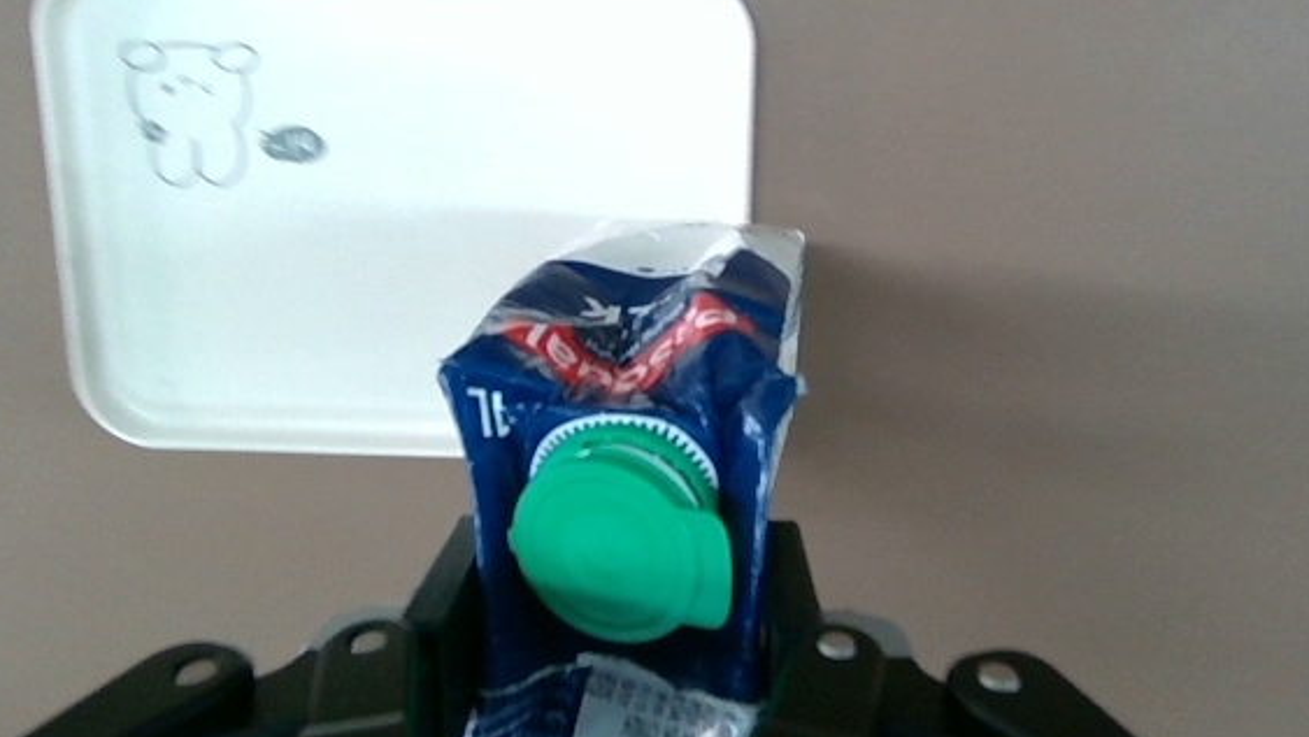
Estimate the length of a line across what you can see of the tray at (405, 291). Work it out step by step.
Actual size ~ 32.2 cm
Opposite edges: (49, 201), (748, 213)
Size in pixels = sqrt((748 - 49)**2 + (213 - 201)**2) = 699 px
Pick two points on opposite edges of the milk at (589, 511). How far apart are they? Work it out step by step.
Actual size ~ 4.4 cm
Opposite edges: (476, 510), (769, 513)
Size in pixels = sqrt((769 - 476)**2 + (513 - 510)**2) = 293 px
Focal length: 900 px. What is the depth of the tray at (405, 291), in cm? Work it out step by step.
Depth = focal length * actual size / size in pixels = 900 * 32.2 / 699 = 41.5 cm
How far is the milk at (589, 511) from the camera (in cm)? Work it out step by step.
Depth = focal length * actual size / size in pixels = 900 * 4.4 / 293 = 13.5 cm
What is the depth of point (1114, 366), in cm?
41.4
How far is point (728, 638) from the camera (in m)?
0.13
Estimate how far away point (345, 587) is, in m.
0.44
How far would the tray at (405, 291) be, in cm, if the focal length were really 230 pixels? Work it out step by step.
Depth = focal length * actual size / size in pixels = 230 * 32.2 / 699 = 10.6 cm
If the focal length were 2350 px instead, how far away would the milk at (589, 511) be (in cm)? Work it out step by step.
Depth = focal length * actual size / size in pixels = 2350 * 4.4 / 293 = 35.3 cm
